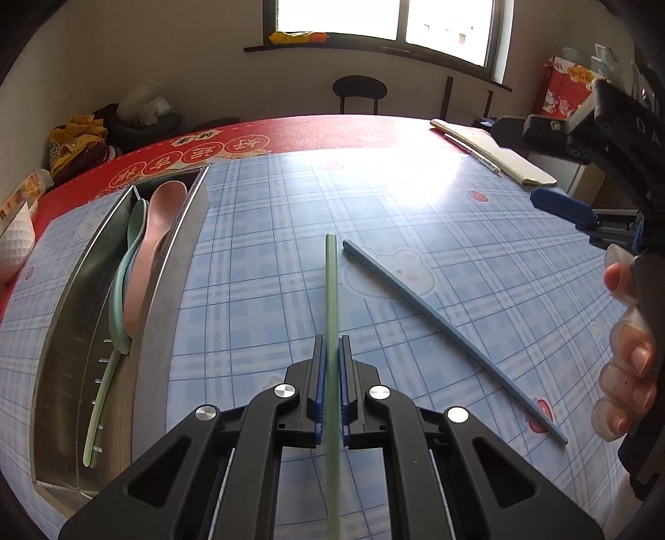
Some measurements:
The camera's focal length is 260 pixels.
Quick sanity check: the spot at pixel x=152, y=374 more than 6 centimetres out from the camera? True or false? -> true
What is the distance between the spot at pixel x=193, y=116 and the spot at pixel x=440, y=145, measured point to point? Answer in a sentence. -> Measured in 3D, the distance from the spot at pixel x=193, y=116 to the spot at pixel x=440, y=145 is 107.2 centimetres.
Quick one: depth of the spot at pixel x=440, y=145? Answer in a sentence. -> As far as I can tell, the spot at pixel x=440, y=145 is 37.8 centimetres from the camera.
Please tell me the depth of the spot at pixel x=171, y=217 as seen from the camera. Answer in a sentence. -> In this image, the depth of the spot at pixel x=171, y=217 is roughly 17.5 centimetres.
